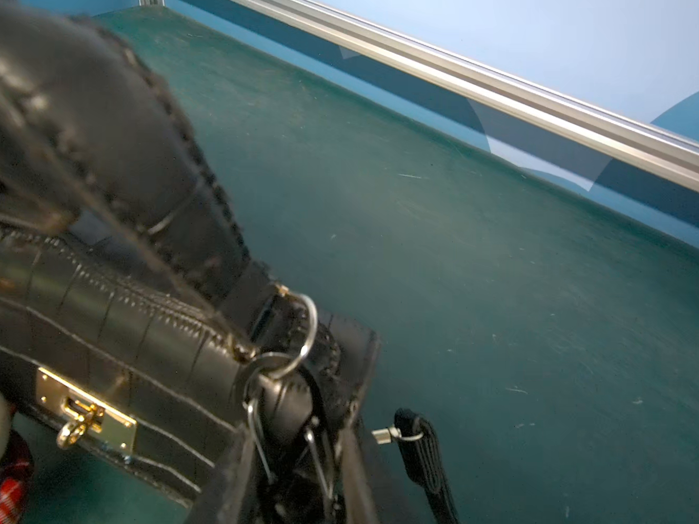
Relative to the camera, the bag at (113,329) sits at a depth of 11.2 cm.
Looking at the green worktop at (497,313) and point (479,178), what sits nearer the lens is the green worktop at (497,313).
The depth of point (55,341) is 11.4 cm.
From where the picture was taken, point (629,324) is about 37.0 cm away.
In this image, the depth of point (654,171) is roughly 42.0 cm.
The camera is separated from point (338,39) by 49.7 cm.
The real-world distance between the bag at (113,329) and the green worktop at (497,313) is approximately 30.6 cm.
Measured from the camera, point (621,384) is 31.9 cm away.
